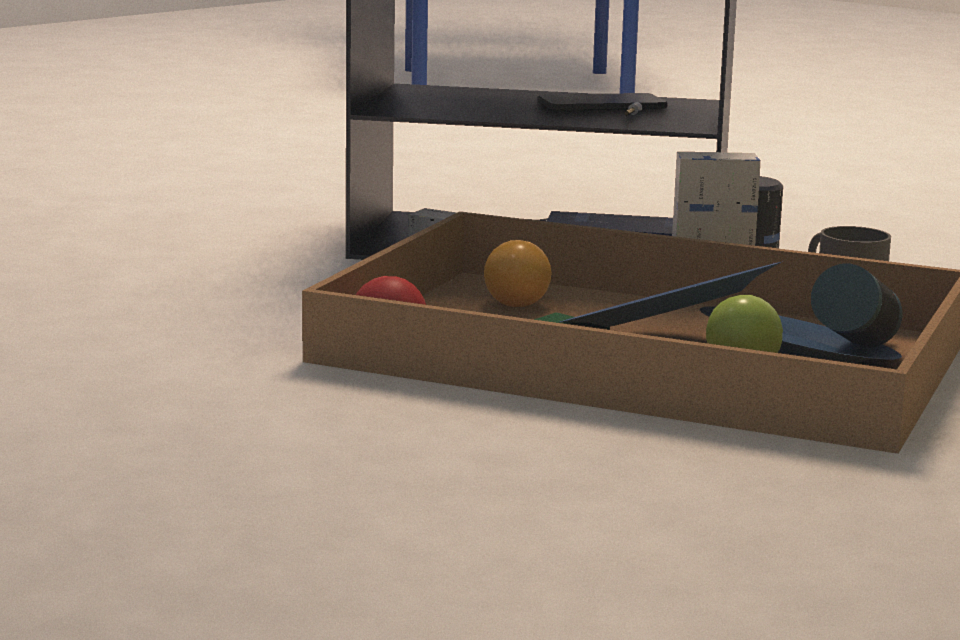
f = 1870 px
Width-wise, the bottle @ (856, 305) comes in at 0.07 m.
The estimated distance from the bottle @ (856, 305) to the plate @ (672, 299) is 0.19 m.
Comparing the phone @ (600, 101) with the bottle @ (856, 305), the nearer to the camera is the bottle.
